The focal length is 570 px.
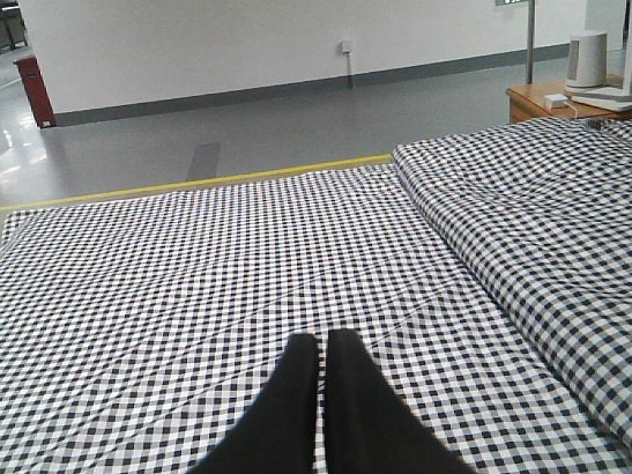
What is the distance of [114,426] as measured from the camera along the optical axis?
0.777m

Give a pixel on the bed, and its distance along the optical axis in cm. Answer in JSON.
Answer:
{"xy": [198, 275], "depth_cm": 112.0}

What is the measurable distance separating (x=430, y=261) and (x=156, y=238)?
631 mm

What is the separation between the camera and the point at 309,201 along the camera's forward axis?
1383 millimetres

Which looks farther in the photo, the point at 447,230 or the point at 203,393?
the point at 447,230

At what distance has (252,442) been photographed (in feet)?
0.254

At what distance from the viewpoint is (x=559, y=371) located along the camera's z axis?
0.724m

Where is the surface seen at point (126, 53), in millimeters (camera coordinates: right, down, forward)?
(-1472, -1427, 4476)

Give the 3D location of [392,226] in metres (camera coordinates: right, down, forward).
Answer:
(0.161, -0.023, 1.200)

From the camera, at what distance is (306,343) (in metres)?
0.108

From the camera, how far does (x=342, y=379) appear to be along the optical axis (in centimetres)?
9.5

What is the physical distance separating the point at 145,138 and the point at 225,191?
9.253ft

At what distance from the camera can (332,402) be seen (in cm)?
10.0

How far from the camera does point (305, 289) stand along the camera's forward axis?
102.3 cm

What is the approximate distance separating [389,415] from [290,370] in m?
0.021

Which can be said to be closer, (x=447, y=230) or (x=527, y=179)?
(x=447, y=230)

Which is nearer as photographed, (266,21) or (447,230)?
(447,230)

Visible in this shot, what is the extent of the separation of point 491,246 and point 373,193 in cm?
46.4
